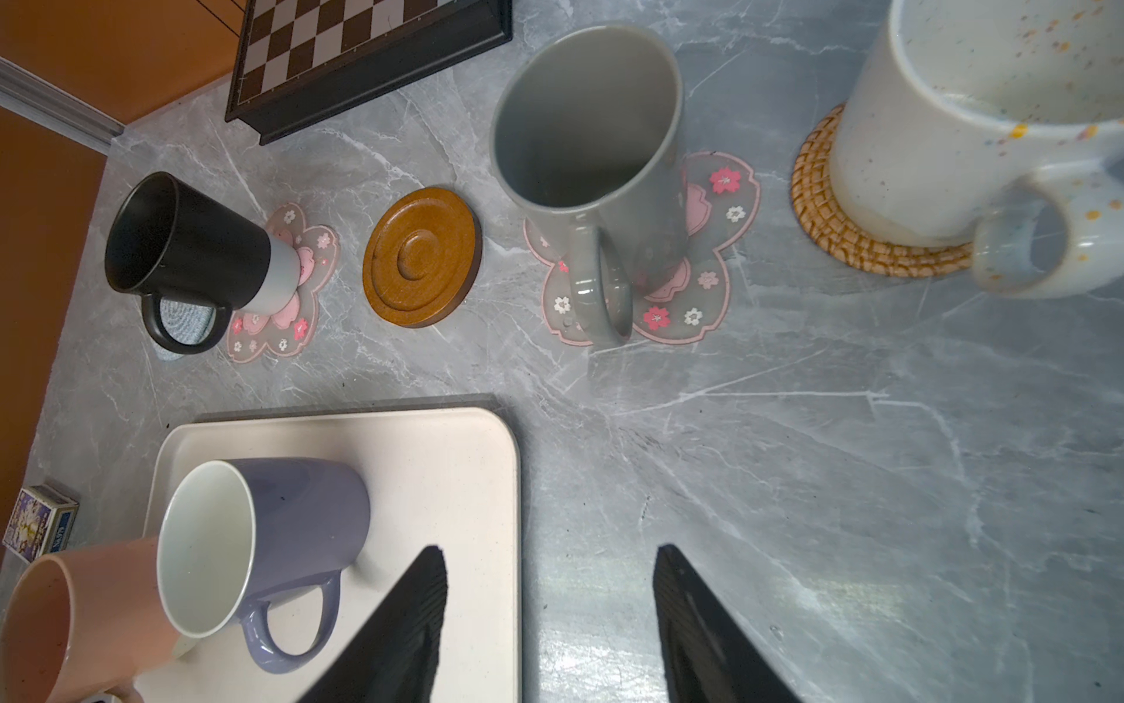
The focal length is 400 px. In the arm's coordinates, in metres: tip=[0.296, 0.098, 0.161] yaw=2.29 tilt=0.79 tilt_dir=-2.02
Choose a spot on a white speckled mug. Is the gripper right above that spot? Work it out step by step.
White speckled mug: pixel (949, 122)
Going straight down, the gripper lands at: (641, 495)
Offset right in the image ~ 0.122 m
Offset up in the image ~ 0.120 m
Image right, in the arm's axes = (cos(yaw), sin(yaw)) = (cos(2.29), sin(2.29)) = (-0.659, 0.752)
Image up, in the arm's axes = (-sin(yaw), cos(yaw)) = (-0.752, -0.659)
Move = offset right * image right + offset up * image up = 0.122 * (-0.659, 0.752) + 0.120 * (-0.752, -0.659) = (-0.171, 0.013) m
Goal = tip + move = (0.296, 0.098) + (-0.171, 0.013) = (0.125, 0.111) m
Distance to move = sqrt((-0.171)**2 + 0.013**2) = 0.171 m
Lined up (within 0.02 m)? 0.171 >= 0.02, so no
